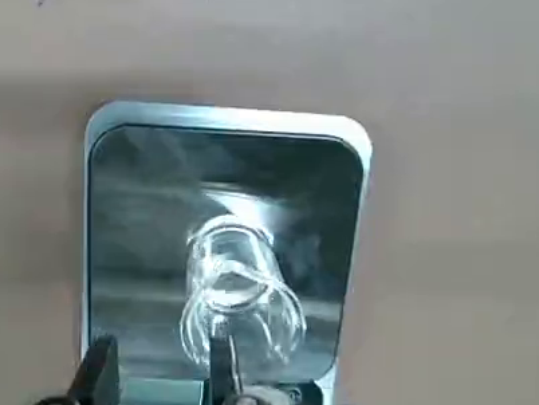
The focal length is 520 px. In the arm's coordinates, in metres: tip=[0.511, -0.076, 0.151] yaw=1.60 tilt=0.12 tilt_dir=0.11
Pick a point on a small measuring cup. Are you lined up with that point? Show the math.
Small measuring cup: at (242, 302)
Where the gripper would land: (176, 228)
Gap right in the image ≈ 0.033 m
Gap up in the image ≈ -0.036 m
Image right, in the arm's axes = (cos(yaw), sin(yaw)) = (cos(1.60), sin(1.60)) = (-0.029, 1.000)
Image up, in the arm's axes = (-sin(yaw), cos(yaw)) = (-1.000, -0.029)
Move = gap right × image right + gap up × image up = 0.033 × (-0.029, 1.000) + (-0.036) × (-1.000, -0.029) = (0.035, 0.034) m
Goal = tip + move = (0.511, -0.076) + (0.035, 0.034) = (0.546, -0.042) m
Length of the move = √(0.035² + 0.034²) = 0.049 m
Lined up (within 0.02 m)? 0.049 ≥ 0.02, so no
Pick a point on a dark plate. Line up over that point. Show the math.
Dark plate: at (140, 201)
Where the gripper would land: (176, 228)
Gap right in the image ≈ -0.019 m
Gap up in the image ≈ 0.015 m
Image right, in the arm's axes = (cos(yaw), sin(yaw)) = (cos(1.60), sin(1.60)) = (-0.029, 1.000)
Image up, in the arm's axes = (-sin(yaw), cos(yaw)) = (-1.000, -0.029)
Move = gap right × image right + gap up × image up = -0.019 × (-0.029, 1.000) + 0.015 × (-1.000, -0.029) = (-0.014, -0.019) m
Goal = tip + move = (0.511, -0.076) + (-0.014, -0.019) = (0.497, -0.095) m
Length of the move = √((-0.014)² + (-0.019)²) = 0.024 m
Lined up already (within 0.02 m)? 0.024 ≥ 0.02, so no
